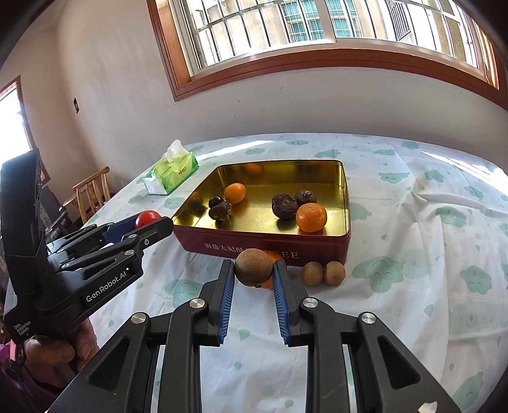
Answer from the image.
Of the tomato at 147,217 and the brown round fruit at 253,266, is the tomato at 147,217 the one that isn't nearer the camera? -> yes
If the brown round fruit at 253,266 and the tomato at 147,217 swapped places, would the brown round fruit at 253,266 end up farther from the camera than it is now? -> yes
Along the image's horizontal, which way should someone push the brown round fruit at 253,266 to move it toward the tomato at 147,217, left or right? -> left
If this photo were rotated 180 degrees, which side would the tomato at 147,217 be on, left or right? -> right
